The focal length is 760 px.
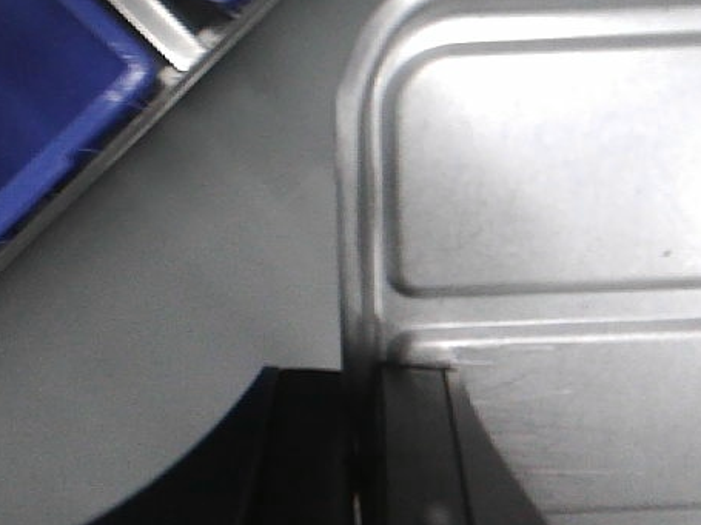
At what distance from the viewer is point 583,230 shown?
4.53 inches

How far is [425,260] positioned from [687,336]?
4.4 centimetres

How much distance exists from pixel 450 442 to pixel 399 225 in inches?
1.39

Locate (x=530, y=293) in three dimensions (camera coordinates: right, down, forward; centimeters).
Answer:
(2.8, 0.5, 11.6)

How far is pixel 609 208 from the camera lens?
11.5 cm

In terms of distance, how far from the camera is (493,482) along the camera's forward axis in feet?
0.272

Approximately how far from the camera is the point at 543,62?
10.9cm

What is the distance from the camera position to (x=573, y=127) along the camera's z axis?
0.112m

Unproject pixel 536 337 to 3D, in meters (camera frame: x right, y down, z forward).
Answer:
(0.029, 0.012, 0.119)

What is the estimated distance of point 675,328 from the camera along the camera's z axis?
120 millimetres

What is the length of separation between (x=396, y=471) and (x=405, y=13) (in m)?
0.061

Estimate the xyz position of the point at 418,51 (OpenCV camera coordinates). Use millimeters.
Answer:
(10, -30, 108)

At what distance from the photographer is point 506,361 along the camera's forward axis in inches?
4.69

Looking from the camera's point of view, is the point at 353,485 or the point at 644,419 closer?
the point at 353,485

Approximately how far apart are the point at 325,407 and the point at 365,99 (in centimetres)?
4.3

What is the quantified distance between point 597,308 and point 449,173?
32mm

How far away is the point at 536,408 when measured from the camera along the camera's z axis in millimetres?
129

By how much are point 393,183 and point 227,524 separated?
0.187ft

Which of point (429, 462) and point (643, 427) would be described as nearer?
point (429, 462)

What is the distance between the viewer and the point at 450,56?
109mm

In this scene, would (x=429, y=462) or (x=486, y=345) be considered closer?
(x=429, y=462)
